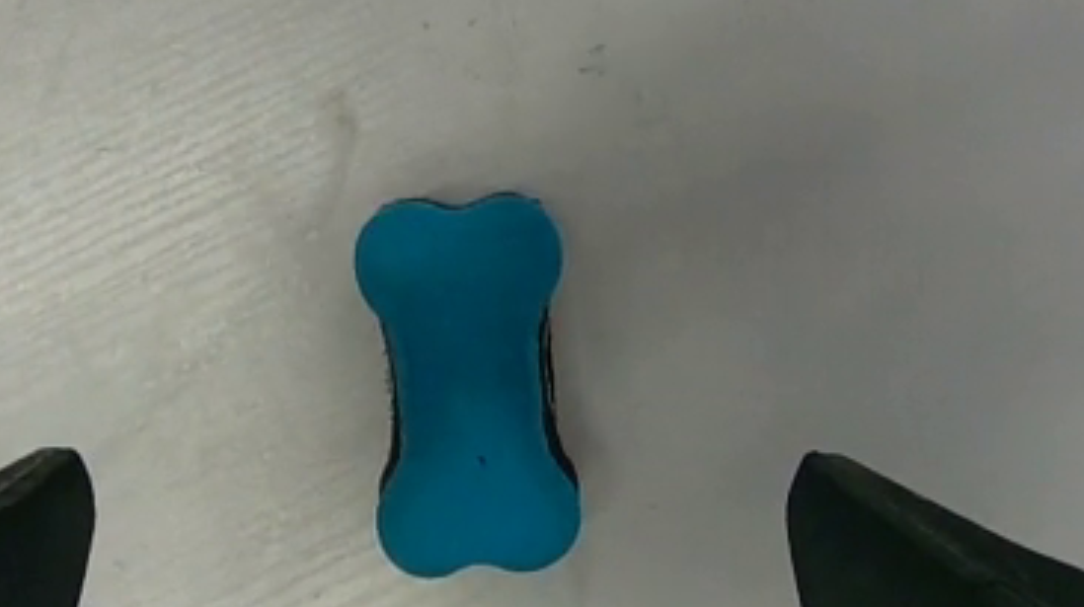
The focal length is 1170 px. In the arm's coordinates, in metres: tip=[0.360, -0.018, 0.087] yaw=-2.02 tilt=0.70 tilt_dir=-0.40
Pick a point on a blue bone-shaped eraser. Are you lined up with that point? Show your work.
Blue bone-shaped eraser: pixel (466, 383)
Where the gripper would land, going straight down: (436, 352)
Offset right in the picture ≈ 0.005 m
Offset up in the picture ≈ -0.006 m
Picture right, in the arm's axes = (cos(yaw), sin(yaw)) = (cos(-2.02), sin(-2.02)) = (-0.434, -0.901)
Picture up, in the arm's axes = (-sin(yaw), cos(yaw)) = (0.901, -0.434)
Move = offset right · picture right + offset up · picture up = 0.005 · (-0.434, -0.901) + (-0.006) · (0.901, -0.434) = (-0.008, -0.002) m
Target = tip + move = (0.360, -0.018) + (-0.008, -0.002) = (0.352, -0.020) m
Distance to move = √((-0.008)² + (-0.002)²) = 0.008 m
Lined up (within 0.02 m)? 0.008 < 0.02, so yes
